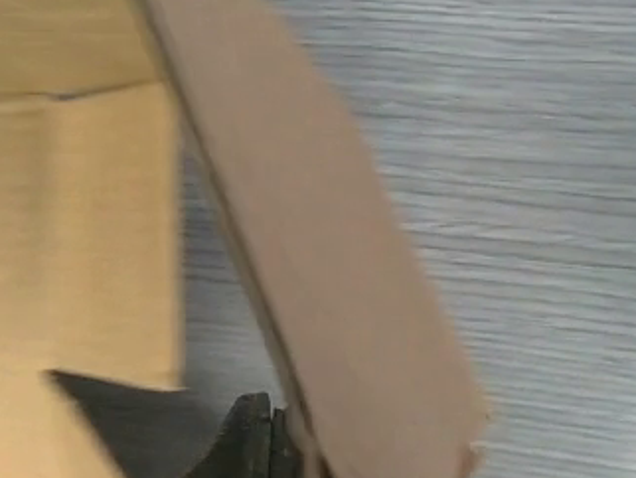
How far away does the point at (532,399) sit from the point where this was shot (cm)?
It's about 19.3 cm away.
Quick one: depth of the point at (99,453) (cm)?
The point at (99,453) sits about 20.1 cm away.
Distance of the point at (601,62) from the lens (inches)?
Depth: 7.8 in.
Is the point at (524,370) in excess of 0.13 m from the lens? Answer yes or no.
Yes.
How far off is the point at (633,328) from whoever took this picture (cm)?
That's 19.1 cm.
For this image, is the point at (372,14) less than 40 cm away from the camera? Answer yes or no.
Yes.
